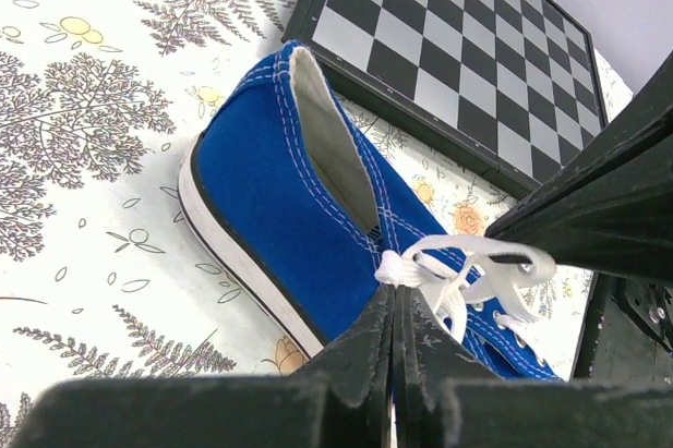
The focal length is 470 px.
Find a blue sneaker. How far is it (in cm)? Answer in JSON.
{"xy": [269, 202], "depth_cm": 17.4}
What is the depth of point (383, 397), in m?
0.068
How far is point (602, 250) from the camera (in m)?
0.167
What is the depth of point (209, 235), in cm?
18.6
